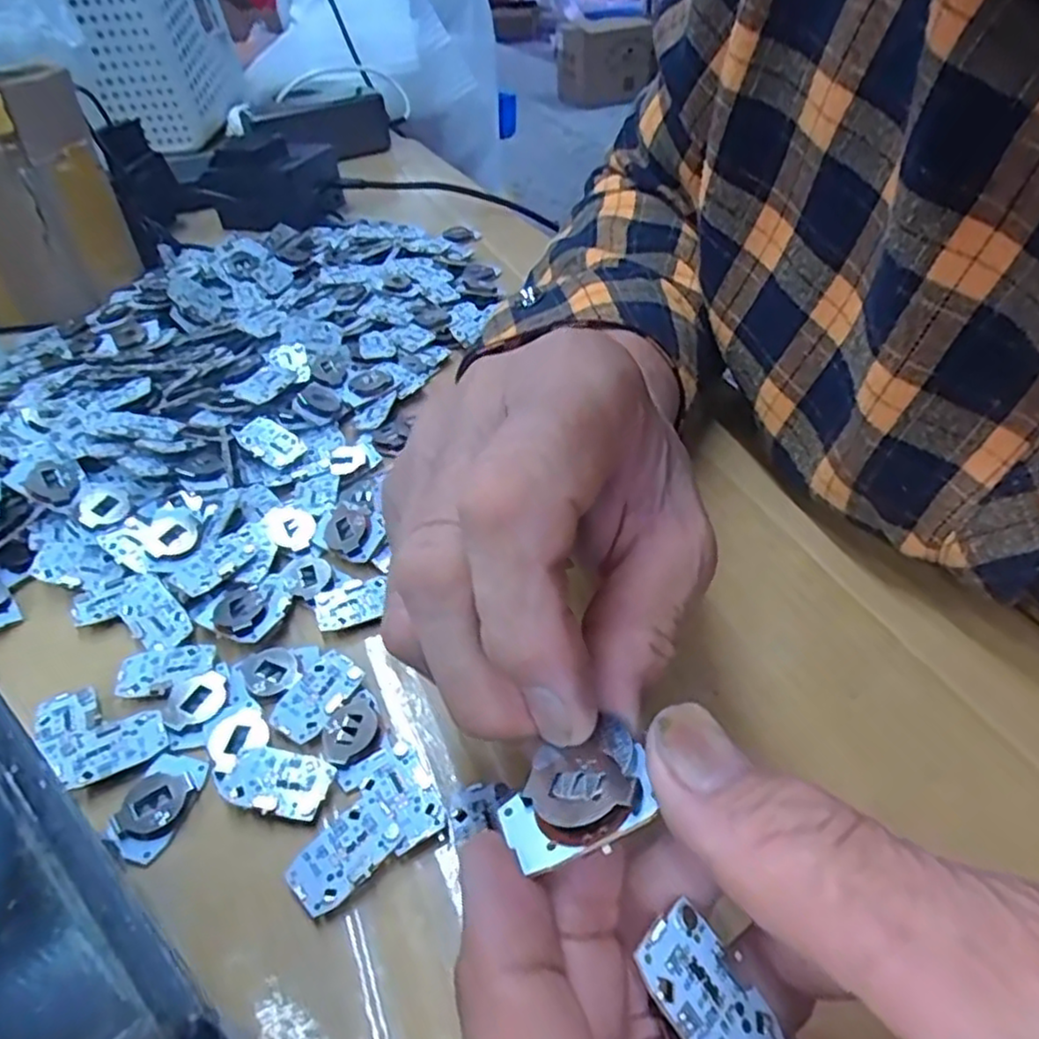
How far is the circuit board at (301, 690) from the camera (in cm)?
22.7
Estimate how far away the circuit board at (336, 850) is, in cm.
18.5
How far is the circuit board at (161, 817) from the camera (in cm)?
20.2
